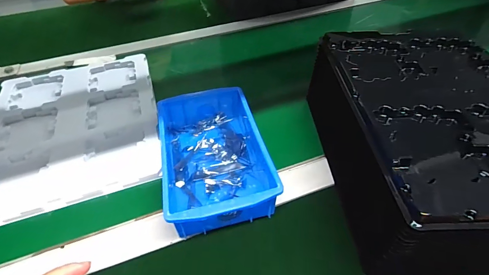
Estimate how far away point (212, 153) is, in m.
0.36
